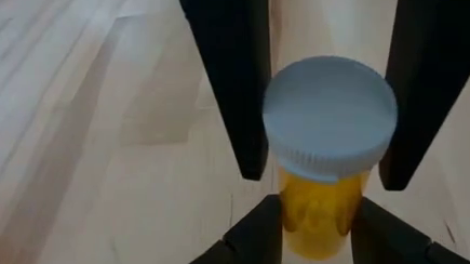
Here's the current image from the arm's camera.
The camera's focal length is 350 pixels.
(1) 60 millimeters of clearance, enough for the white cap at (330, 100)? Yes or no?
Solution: yes
